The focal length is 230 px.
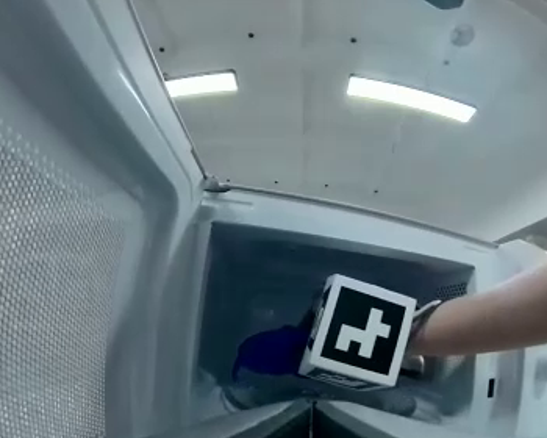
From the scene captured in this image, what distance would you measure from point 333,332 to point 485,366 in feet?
0.674

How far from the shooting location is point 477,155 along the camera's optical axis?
3.028 m

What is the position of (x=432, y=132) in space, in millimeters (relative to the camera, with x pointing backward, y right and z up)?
(-3091, 2259, 1418)

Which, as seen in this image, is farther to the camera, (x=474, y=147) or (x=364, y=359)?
(x=474, y=147)

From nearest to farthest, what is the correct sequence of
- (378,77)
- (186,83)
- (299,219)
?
1. (299,219)
2. (186,83)
3. (378,77)

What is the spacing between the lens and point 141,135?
10.5 centimetres

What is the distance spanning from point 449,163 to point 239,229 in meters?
4.572

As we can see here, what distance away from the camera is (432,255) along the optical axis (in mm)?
203

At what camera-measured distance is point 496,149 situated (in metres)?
2.701

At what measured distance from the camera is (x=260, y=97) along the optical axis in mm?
3400

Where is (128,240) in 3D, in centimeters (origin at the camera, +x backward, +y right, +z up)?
(-11.6, -7.4, -0.8)

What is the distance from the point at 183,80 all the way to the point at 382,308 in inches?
107.84

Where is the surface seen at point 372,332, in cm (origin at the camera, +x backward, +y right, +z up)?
(-13.4, 6.5, -7.3)

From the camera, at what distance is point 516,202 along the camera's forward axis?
7.743 ft

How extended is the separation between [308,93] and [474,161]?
281.5cm

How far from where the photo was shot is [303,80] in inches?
119.36

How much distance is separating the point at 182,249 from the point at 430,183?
16.665 feet

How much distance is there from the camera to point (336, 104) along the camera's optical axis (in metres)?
3.255

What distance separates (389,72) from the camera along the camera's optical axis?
2.466 m

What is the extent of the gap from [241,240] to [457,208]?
5265mm

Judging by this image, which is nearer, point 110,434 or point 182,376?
point 110,434

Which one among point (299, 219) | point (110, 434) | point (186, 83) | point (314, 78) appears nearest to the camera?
point (110, 434)

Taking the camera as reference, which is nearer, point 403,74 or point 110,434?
point 110,434
